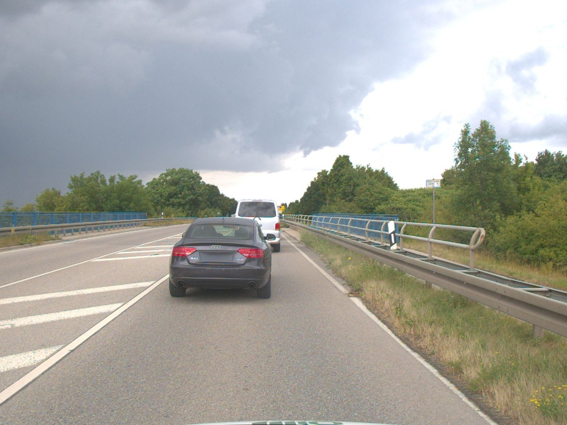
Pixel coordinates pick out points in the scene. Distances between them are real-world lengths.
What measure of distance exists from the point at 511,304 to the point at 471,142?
17.7 metres

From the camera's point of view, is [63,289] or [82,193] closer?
[63,289]

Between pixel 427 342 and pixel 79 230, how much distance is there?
32.1m

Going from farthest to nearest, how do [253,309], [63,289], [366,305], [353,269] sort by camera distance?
1. [353,269]
2. [63,289]
3. [366,305]
4. [253,309]

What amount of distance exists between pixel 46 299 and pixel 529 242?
45.1 ft

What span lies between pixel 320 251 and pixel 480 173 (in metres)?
6.77

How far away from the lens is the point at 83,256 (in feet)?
61.9

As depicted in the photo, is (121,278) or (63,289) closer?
(63,289)

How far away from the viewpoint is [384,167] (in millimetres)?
77205

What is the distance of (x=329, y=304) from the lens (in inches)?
384

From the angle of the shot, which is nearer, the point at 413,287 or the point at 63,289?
the point at 413,287

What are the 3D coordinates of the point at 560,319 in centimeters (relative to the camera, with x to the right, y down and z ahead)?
(249, 92, 522)

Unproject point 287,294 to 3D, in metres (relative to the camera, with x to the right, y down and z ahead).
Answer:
(0.07, 1.47, 10.80)

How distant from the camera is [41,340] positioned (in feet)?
21.9

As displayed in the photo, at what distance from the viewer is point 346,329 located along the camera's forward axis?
299 inches

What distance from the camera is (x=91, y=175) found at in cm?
5506

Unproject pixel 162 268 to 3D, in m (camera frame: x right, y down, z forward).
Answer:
(-3.19, 1.43, 15.06)

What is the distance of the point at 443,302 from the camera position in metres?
8.13

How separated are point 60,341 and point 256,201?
50.0 ft

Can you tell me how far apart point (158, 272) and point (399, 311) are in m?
7.71

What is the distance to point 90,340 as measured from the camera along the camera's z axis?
6700 millimetres

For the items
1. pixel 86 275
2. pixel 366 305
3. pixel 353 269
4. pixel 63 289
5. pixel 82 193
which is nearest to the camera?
pixel 366 305

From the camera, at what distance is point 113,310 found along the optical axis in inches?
345
